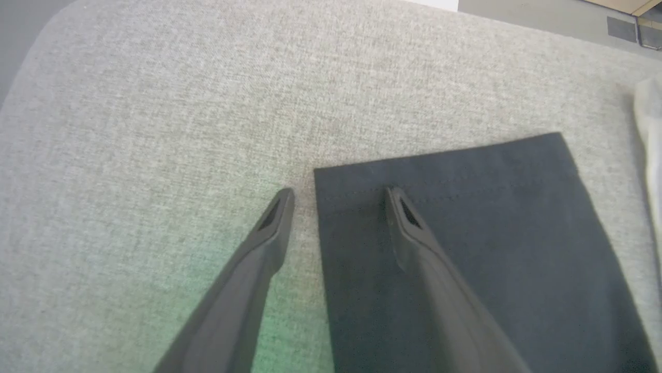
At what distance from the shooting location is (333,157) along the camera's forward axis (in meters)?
0.119

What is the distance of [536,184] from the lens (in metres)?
0.111

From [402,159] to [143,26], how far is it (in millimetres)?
158

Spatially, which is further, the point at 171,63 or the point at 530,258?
the point at 171,63

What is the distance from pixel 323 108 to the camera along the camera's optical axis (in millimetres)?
124

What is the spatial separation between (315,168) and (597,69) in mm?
163

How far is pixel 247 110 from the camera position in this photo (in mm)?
123

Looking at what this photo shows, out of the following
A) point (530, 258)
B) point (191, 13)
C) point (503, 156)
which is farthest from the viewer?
point (191, 13)

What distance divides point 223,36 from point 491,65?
0.471 feet

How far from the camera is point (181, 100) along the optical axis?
12.3cm

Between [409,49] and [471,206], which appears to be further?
[409,49]

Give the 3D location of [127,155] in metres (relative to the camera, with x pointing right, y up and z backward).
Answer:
(-0.089, 0.010, -0.110)

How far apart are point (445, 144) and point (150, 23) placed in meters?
0.173

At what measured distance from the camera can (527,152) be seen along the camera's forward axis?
0.392 ft

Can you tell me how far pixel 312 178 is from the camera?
116mm

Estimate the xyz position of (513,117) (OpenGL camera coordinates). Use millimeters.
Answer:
(93, 30, -126)

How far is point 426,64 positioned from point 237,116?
3.93 inches

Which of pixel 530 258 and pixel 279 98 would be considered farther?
pixel 279 98

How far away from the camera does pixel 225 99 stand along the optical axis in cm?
12.4

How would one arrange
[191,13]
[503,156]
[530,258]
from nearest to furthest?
[530,258] → [503,156] → [191,13]

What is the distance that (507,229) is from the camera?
105mm

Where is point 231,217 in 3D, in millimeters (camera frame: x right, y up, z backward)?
(-42, -17, -110)
